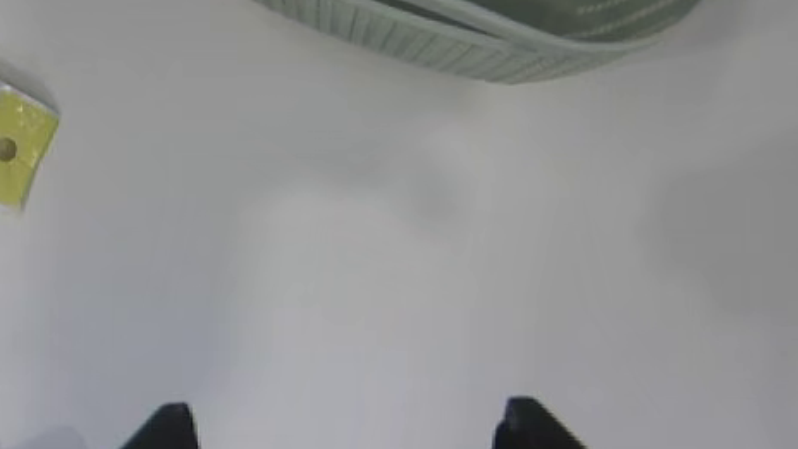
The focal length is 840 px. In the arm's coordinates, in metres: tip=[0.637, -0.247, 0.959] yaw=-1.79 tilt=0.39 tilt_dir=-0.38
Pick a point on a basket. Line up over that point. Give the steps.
Basket: at (485, 31)
Spot straight below the gripper: (301, 301)
Gap right in the picture ≈ 0.042 m
Gap up in the picture ≈ 0.073 m
Picture right, in the arm's axes = (cos(yaw), sin(yaw)) = (cos(-1.79), sin(-1.79)) = (-0.217, -0.976)
Picture up, in the arm's axes = (-sin(yaw), cos(yaw)) = (0.976, -0.217)
Move = gap right × picture right + gap up × picture up = 0.042 × (-0.217, -0.976) + 0.073 × (0.976, -0.217) = (0.062, -0.057) m
Target = tip + move = (0.637, -0.247) + (0.062, -0.057) = (0.699, -0.304) m
Length of the move = √(0.062² + (-0.057)²) = 0.084 m
Lined up before moving (within 0.02 m)? 0.084 ≥ 0.02, so no
